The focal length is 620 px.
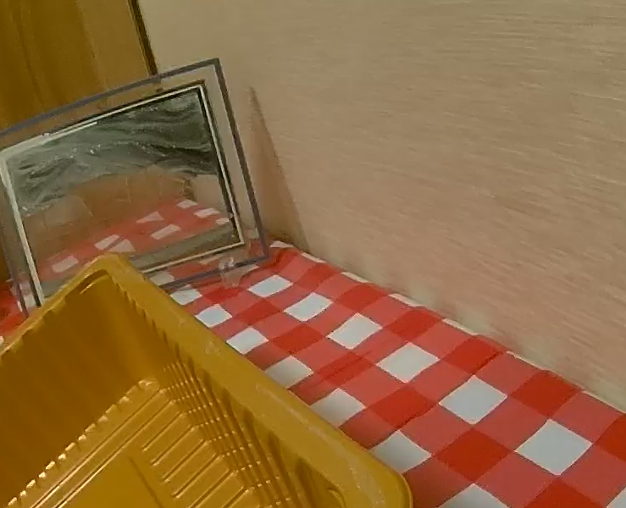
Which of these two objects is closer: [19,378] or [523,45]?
[523,45]

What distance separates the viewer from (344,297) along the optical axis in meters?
0.456

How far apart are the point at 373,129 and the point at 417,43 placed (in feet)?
0.267

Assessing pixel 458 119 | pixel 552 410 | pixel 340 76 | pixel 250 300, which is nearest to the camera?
pixel 552 410

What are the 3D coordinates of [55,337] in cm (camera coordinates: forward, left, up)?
(33.0, 14.3, -4.2)

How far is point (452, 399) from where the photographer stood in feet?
1.079

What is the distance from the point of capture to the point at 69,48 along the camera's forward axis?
674 millimetres

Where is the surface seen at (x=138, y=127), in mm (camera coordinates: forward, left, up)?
(509, 143, 109)

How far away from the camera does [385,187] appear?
0.419 meters

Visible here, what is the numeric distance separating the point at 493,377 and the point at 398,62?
187 millimetres

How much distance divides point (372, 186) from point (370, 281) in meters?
0.083

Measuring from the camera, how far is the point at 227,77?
57.0 centimetres

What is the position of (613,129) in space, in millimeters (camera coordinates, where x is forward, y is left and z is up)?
(244, -124, 57)

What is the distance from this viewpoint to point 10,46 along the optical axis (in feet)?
2.090

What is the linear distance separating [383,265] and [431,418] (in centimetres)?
15.8

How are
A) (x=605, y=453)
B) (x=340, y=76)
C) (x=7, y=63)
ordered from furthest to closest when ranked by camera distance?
(x=7, y=63)
(x=340, y=76)
(x=605, y=453)

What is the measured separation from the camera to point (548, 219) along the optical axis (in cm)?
29.8

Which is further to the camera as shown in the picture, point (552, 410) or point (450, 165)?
point (450, 165)

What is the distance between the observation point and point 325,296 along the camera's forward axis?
18.25 inches

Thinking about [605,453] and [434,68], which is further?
[434,68]

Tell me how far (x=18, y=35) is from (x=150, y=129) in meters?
0.280

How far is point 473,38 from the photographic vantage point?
0.296 meters

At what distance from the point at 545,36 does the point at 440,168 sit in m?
0.118
